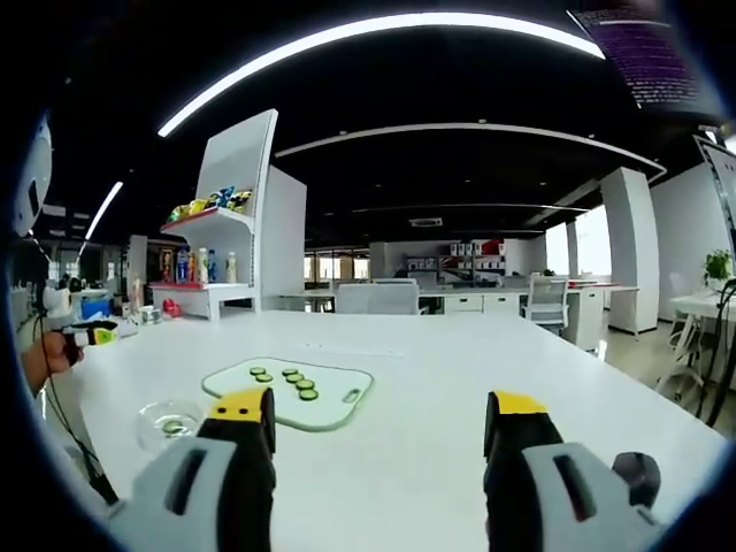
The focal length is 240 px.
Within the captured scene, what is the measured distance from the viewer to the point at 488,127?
2231mm

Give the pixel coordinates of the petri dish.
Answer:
(170, 422)

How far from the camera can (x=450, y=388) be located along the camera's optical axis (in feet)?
1.19

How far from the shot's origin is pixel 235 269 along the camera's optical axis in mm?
1191

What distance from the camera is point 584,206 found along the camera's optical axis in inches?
150.38

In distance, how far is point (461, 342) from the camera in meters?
0.63

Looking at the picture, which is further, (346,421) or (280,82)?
(280,82)

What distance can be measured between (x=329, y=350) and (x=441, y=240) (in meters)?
5.46

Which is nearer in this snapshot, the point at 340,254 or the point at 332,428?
the point at 332,428

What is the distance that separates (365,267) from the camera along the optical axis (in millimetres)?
5772

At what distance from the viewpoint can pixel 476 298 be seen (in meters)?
2.34

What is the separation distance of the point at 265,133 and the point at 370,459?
5.528 ft

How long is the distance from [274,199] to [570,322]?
4117 millimetres

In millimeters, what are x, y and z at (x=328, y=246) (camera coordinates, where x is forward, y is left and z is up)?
(5825, 1341, 742)

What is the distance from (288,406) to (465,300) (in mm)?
2289

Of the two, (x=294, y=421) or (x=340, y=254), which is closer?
(x=294, y=421)

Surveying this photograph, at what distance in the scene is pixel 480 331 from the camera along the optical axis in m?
0.73

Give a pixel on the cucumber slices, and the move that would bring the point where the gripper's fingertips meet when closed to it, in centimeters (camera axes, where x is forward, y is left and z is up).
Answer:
(290, 378), offset (24.9, 17.3, -12.3)

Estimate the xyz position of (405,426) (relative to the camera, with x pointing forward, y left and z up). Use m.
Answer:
(0.262, -0.028, -0.187)
